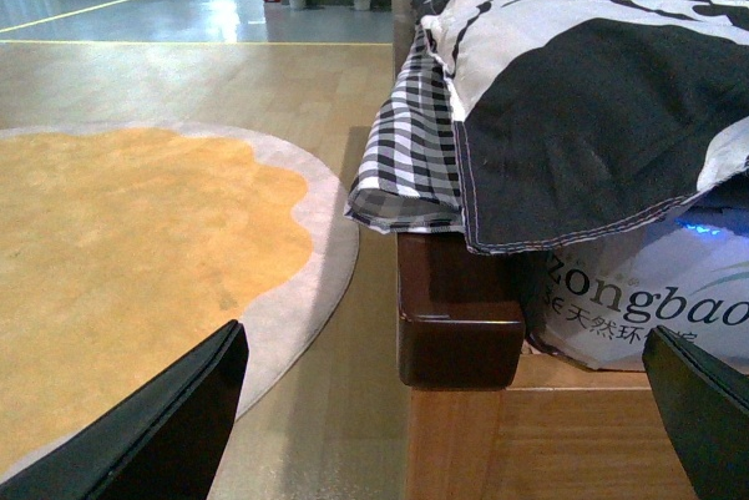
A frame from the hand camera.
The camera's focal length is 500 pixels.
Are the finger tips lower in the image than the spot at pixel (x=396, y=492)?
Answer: No.
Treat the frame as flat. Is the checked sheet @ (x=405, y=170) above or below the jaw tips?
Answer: The checked sheet @ (x=405, y=170) appears above the jaw tips in the frame.
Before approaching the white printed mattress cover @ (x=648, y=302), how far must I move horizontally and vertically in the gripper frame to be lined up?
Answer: The gripper should go 87 mm to the right and 46 mm down.
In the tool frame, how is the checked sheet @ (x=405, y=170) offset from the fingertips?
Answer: Measured from the fingertips in the tool frame, the checked sheet @ (x=405, y=170) lies 5 mm to the left, 30 mm down and 167 mm forward.
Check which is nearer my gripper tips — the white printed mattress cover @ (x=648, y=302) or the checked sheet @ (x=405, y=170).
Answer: I'd say the white printed mattress cover.
